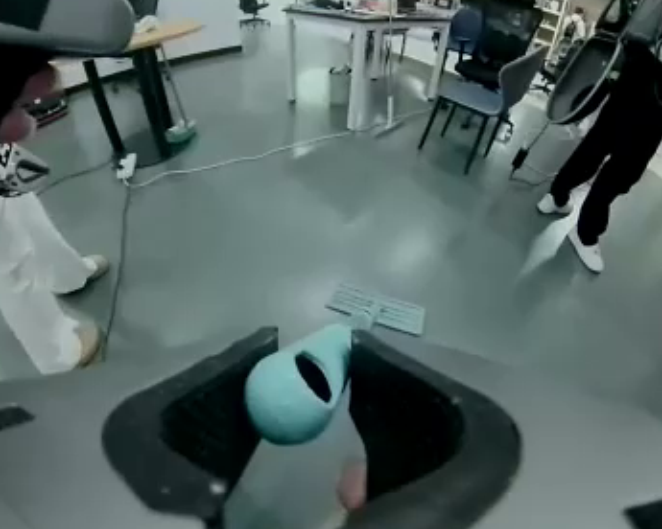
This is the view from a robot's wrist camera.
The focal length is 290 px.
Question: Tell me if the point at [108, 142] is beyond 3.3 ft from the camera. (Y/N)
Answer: Y

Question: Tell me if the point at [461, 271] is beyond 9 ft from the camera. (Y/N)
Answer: N

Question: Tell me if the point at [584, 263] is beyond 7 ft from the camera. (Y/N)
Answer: N

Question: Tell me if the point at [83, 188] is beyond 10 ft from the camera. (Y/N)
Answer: N

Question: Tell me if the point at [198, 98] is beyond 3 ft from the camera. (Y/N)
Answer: Y

